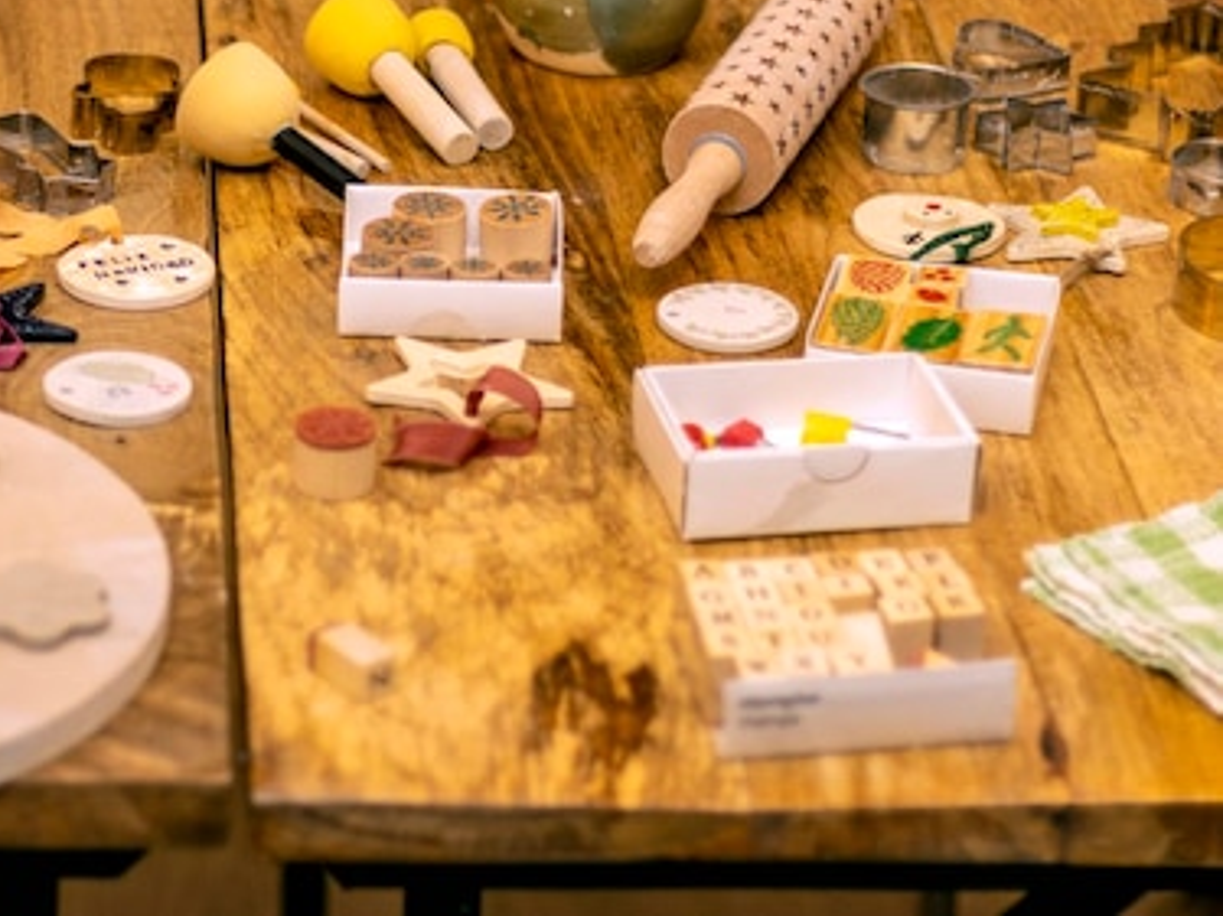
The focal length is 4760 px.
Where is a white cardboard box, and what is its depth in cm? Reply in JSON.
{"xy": [807, 467], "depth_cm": 153.2}
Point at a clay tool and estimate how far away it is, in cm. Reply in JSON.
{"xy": [771, 89], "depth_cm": 176.4}
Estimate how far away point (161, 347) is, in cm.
164.2
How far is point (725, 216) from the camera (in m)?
1.757
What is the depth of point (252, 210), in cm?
174.6
